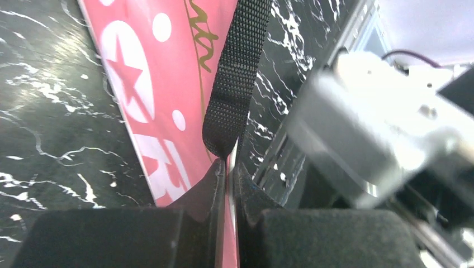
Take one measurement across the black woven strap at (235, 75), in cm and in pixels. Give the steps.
Physical size ≈ 2.1 cm
Opposite edges: (216, 71), (253, 80)
Apparent size = √((253 − 216)² + (80 − 71)²) = 38 px
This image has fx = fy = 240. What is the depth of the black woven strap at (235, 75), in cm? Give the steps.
Depth = focal length × physical size / apparent size = 240 × 2.1 / 38 = 13.3 cm
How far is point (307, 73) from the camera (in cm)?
48.3
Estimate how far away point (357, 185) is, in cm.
7.5
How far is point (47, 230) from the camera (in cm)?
3.2
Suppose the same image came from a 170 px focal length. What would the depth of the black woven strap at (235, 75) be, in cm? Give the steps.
Depth = focal length × physical size / apparent size = 170 × 2.1 / 38 = 9.4 cm
